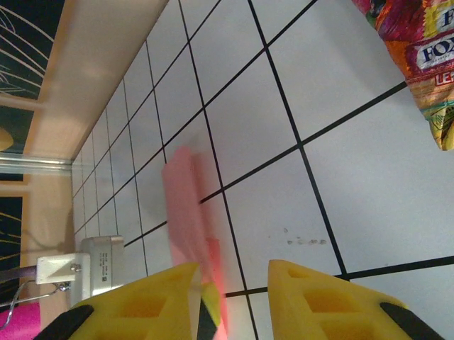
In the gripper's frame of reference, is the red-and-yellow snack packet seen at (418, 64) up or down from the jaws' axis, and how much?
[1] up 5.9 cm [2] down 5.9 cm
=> 1
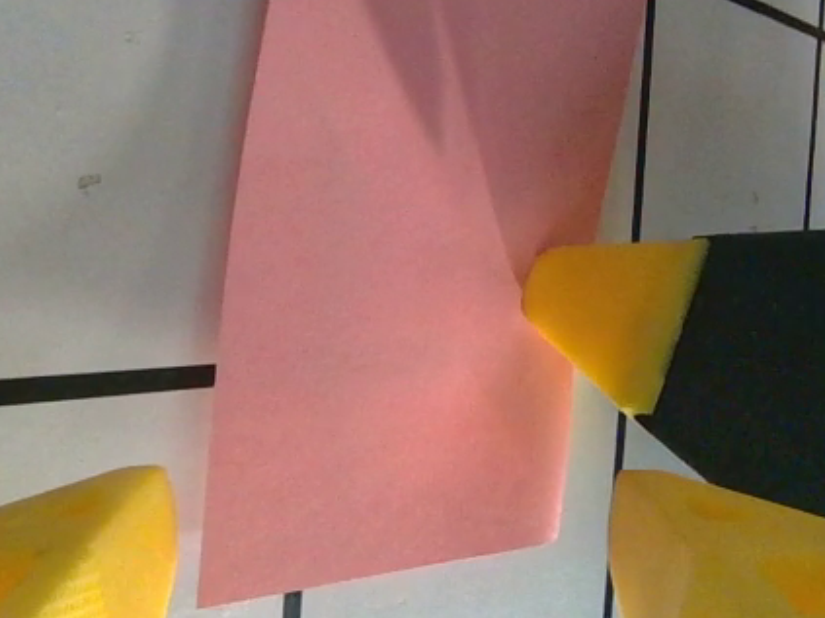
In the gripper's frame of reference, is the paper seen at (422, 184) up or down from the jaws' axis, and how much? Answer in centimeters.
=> Up 1.0 cm
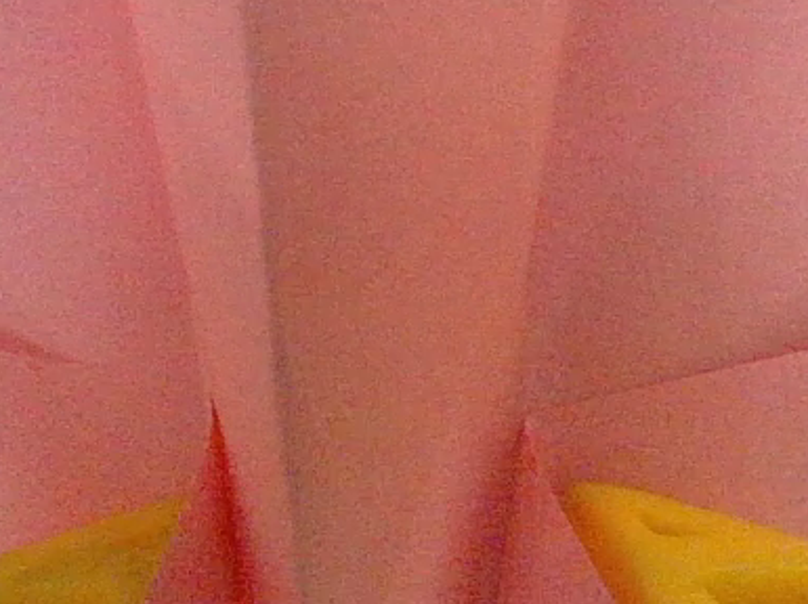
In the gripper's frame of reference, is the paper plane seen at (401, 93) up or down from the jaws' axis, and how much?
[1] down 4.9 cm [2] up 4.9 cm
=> 2
